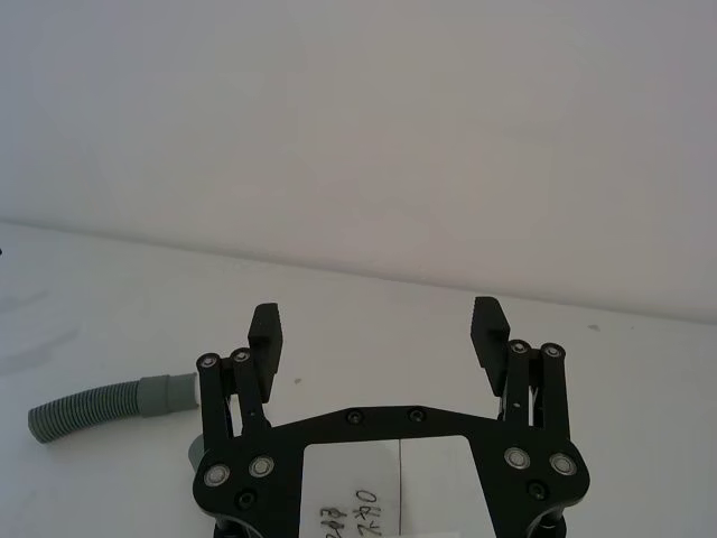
[request] What distance separates the point at [185, 312] from the point at [182, 130]?
a. 12.3 in b. 6.7 in c. 3.7 in
[reply] b
[request] What is the depth value of the point at [176, 425]?
a. 21.9 in b. 11.3 in c. 5.9 in d. 3.0 in
[reply] b
[request] depth from camera for the point at [182, 130]
a. 16.2 in b. 27.2 in
[reply] a
[request] Determine whether the point at [700, 297] or the point at [429, 21] is closer to the camera.
a. the point at [700, 297] b. the point at [429, 21]
[reply] b
[request] The point at [610, 324] closer than 23 in to the lens?
a. Yes b. No
[reply] a
[request] Report the point-to-point distance between the point at [176, 425] and the point at [429, 21].
a. 13.3 in b. 8.3 in
[reply] a
[request] Checking: how far is the point at [185, 312] from my camera right now?
a. 64.9 in b. 31.3 in c. 15.1 in
[reply] c
